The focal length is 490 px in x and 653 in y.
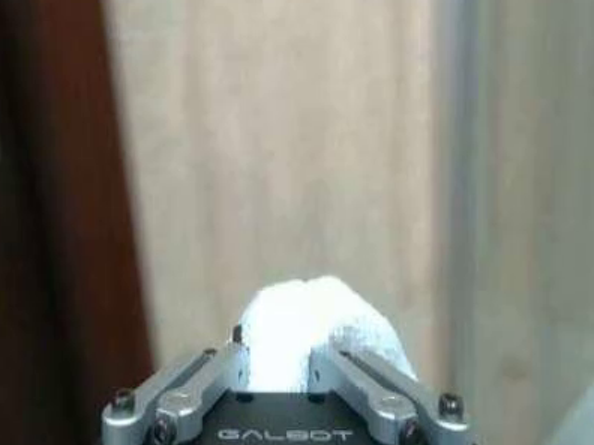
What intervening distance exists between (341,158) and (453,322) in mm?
304

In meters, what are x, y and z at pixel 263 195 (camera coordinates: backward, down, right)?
(-0.570, -0.024, -0.042)

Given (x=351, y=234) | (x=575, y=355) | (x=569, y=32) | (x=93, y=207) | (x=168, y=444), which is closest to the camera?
(x=168, y=444)

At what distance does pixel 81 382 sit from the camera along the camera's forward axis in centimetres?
48.0

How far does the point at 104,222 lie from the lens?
1.431 ft

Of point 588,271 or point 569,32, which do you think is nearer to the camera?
point 569,32

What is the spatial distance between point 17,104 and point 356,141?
406 mm

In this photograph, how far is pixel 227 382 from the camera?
0.15 metres

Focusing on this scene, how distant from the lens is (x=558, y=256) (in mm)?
1088

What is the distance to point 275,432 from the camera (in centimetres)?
12.7

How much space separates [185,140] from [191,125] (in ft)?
0.04

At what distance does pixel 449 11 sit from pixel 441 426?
0.67 metres

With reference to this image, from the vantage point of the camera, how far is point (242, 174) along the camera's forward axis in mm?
546

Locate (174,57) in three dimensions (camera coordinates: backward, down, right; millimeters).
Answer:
(-469, -123, -123)

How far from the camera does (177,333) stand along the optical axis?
52.9 cm

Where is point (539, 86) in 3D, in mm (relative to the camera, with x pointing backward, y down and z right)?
(-932, -189, 438)

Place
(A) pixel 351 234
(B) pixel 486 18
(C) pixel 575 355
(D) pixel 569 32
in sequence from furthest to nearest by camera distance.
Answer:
(C) pixel 575 355 > (D) pixel 569 32 > (B) pixel 486 18 > (A) pixel 351 234

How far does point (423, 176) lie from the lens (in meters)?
0.75

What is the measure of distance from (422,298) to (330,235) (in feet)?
0.73

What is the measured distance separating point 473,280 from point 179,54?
1.740ft

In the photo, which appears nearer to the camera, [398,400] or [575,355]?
[398,400]

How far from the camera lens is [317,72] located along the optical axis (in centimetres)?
59.1

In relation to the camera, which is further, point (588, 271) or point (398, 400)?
point (588, 271)
